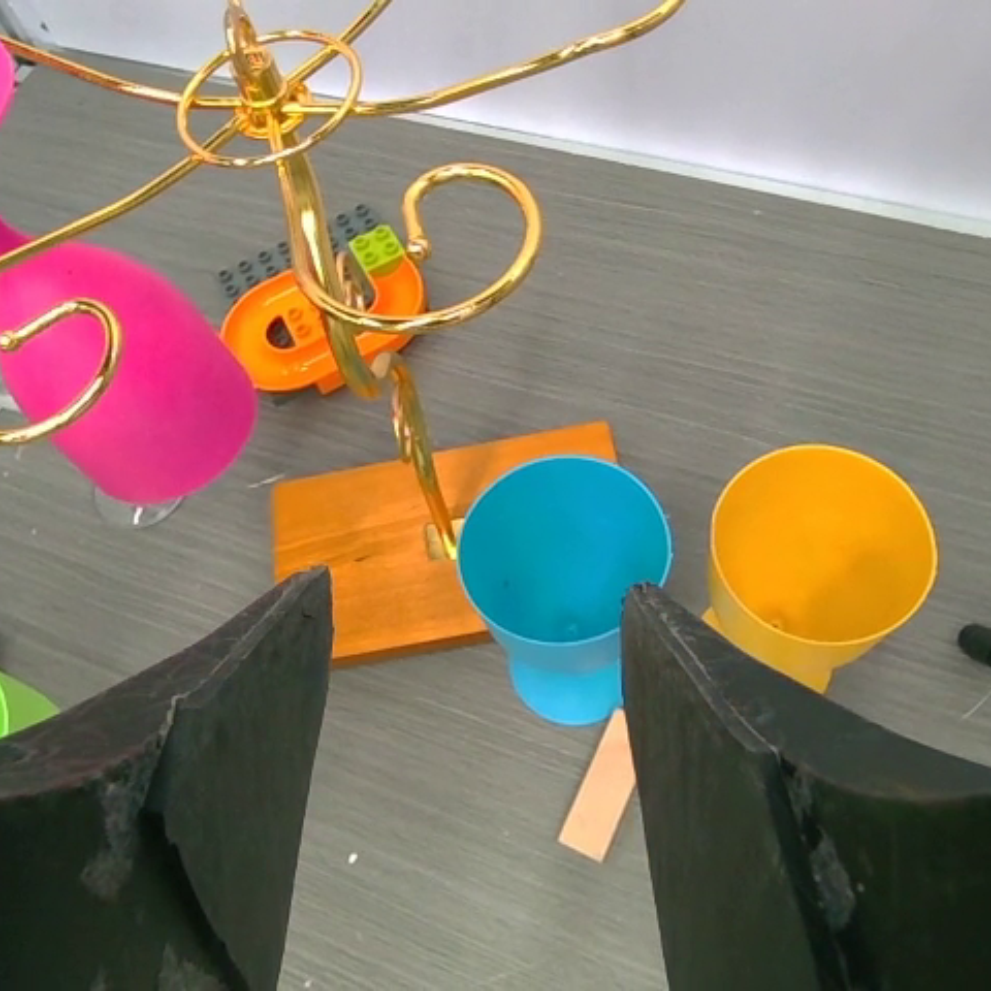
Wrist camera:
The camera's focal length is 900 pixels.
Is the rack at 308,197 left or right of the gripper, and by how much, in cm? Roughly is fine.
left by 5 cm
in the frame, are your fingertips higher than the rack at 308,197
no
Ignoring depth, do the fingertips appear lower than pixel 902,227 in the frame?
yes
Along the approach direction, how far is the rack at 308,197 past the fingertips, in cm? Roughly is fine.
17 cm
